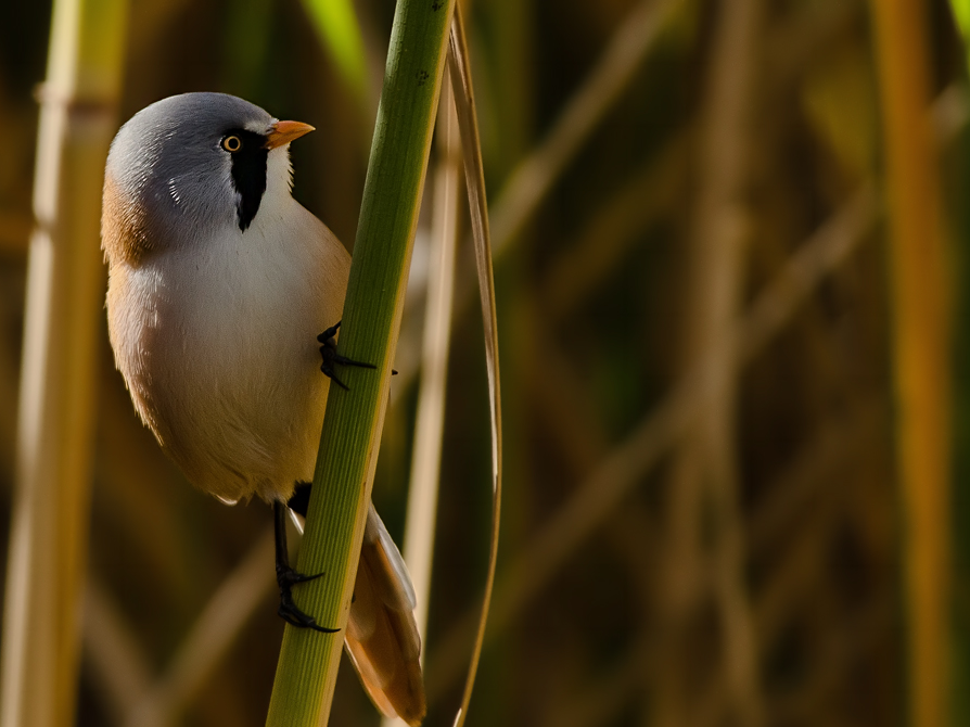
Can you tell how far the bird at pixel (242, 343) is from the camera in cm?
29.6 cm.

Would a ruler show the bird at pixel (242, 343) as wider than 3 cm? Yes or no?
Yes.

